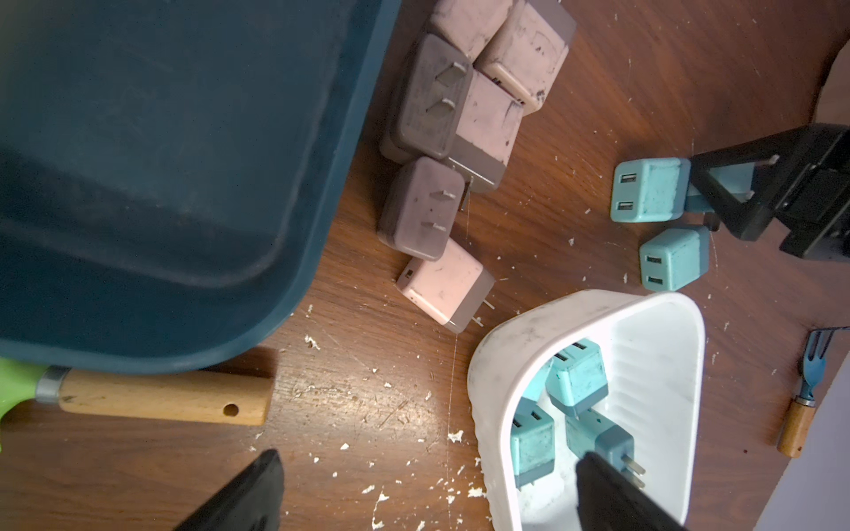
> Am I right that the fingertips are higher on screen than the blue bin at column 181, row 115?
no
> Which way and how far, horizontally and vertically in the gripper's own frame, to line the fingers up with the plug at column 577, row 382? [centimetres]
right: 11.3 / down: 7.7
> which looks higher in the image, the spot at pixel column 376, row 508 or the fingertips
the fingertips
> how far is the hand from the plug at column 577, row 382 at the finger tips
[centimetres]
17.1
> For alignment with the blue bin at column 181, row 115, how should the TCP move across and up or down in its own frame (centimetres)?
left: 11.0 / up: 8.9
